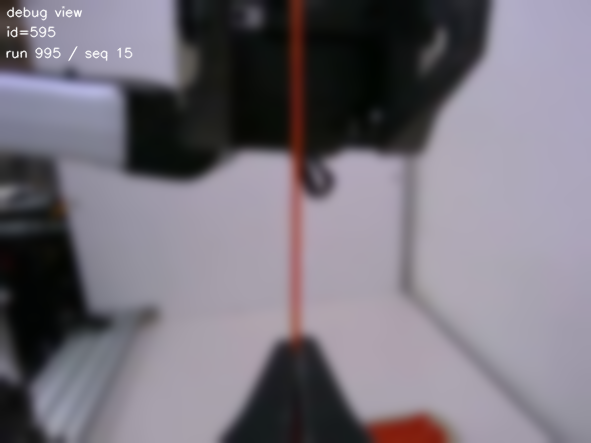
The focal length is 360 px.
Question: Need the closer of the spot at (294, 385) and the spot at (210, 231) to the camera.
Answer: The spot at (294, 385).

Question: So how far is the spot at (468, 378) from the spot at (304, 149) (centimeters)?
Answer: ~63.5 cm.

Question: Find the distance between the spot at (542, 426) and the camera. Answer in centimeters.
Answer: ~54.5 cm.

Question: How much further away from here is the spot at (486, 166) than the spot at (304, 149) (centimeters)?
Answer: ~47.2 cm.

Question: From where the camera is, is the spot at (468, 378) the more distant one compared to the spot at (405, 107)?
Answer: Yes.

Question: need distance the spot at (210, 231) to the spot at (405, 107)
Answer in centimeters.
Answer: ~74.8 cm.

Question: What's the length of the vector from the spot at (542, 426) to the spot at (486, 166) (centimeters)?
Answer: ~42.1 cm.

